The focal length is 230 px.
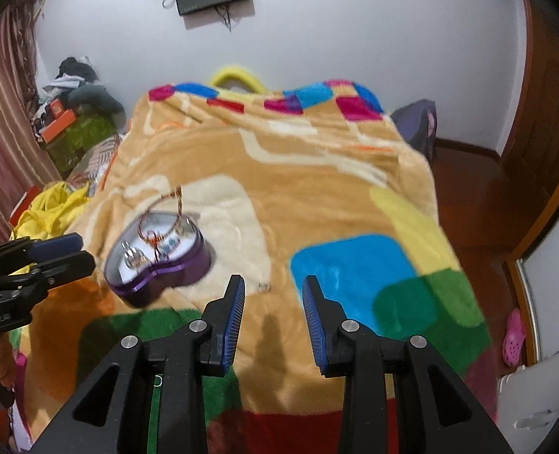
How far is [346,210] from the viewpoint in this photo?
0.739 ft

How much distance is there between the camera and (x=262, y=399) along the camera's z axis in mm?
115

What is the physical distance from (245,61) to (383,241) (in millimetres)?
1350

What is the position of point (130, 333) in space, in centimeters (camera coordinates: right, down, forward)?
(-12.8, 9.3, 15.2)

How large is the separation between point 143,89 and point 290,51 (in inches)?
40.33

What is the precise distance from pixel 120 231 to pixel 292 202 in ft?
0.71

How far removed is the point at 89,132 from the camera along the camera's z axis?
3.649ft

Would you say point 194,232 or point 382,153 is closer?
point 194,232

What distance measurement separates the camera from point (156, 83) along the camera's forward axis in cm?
116.2

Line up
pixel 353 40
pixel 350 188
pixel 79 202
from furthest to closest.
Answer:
pixel 353 40 > pixel 79 202 > pixel 350 188

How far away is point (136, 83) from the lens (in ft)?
3.75

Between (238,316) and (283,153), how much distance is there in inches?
9.73

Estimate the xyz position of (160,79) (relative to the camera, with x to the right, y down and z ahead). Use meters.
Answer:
(-0.781, -0.983, 1.145)

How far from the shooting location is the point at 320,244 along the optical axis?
20.5 cm

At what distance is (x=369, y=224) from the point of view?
0.21 m

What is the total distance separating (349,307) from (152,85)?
5.592 feet

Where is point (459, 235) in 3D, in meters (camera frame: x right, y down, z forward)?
(0.883, 0.043, 0.869)

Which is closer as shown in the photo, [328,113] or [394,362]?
[394,362]

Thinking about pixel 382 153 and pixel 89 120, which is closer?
pixel 382 153

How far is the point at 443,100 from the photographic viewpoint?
1.06 metres

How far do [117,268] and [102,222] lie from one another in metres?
0.12

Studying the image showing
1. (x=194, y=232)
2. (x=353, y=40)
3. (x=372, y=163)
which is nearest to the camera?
(x=194, y=232)

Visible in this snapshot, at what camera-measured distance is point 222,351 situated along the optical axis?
0.07m
